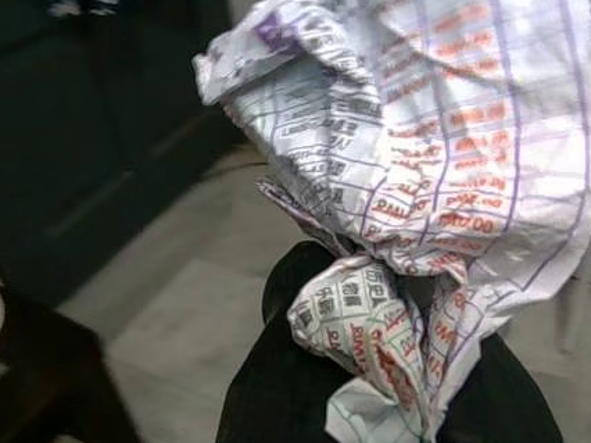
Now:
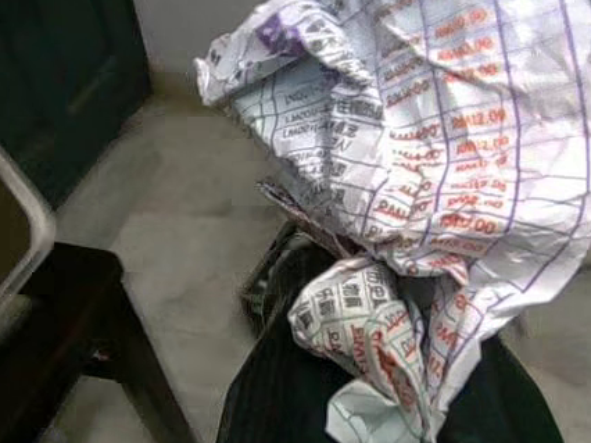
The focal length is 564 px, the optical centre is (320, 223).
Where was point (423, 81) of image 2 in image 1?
moved
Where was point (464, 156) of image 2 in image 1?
moved
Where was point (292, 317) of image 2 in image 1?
on the gripper
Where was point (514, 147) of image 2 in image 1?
moved
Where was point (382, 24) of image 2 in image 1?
moved
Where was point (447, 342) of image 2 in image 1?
on the gripper
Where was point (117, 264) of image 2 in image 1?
[90, 348]
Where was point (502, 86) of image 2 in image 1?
moved
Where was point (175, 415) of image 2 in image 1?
out of view
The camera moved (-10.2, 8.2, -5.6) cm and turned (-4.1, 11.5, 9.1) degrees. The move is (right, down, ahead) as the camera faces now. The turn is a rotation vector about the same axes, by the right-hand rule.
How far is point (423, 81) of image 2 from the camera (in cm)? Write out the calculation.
Match in image 1: it moved, so can't triangulate
Depth by eye ≈ 6.6 cm
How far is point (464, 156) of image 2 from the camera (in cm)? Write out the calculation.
Match in image 1: it moved, so can't triangulate
Depth by eye ≈ 6.5 cm
